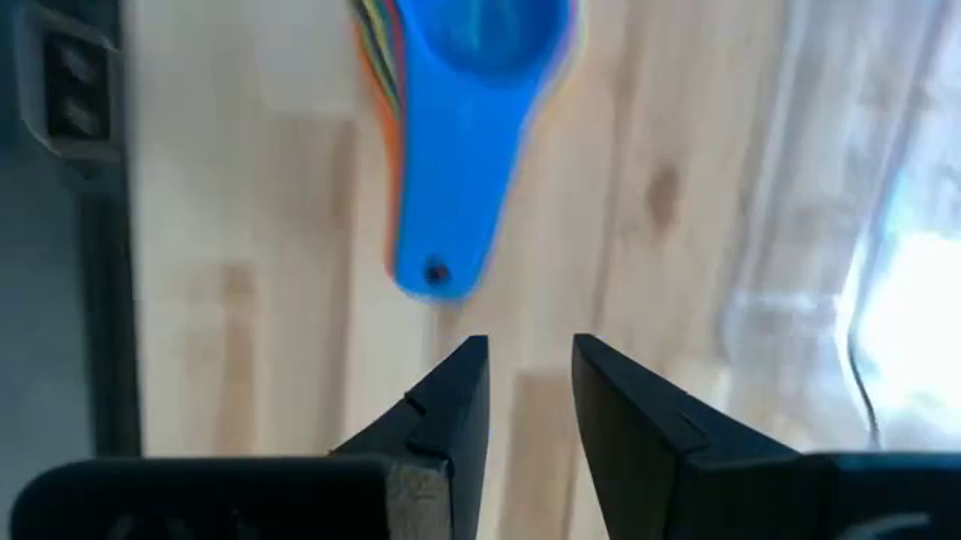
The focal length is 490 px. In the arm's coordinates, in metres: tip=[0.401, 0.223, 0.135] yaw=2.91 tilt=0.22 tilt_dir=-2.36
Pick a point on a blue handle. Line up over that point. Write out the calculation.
Blue handle: pixel (436, 257)
Spot straight below the gripper: (477, 261)
Offset right in the image ≈ -0.021 m
Offset up in the image ≈ 0.012 m
Image right, in the arm's axes = (cos(yaw), sin(yaw)) = (cos(2.91), sin(2.91)) = (-0.973, 0.230)
Image up, in the arm's axes = (-sin(yaw), cos(yaw)) = (-0.230, -0.973)
Move = offset right × image right + offset up × image up = -0.021 × (-0.973, 0.230) + 0.012 × (-0.230, -0.973) = (0.018, -0.017) m
New position = tip + move = (0.401, 0.223) + (0.018, -0.017) = (0.419, 0.206) m
Length of the move = √(0.018² + (-0.017)²) = 0.025 m
Already lined up (within 0.02 m)? 0.025 ≥ 0.02, so no
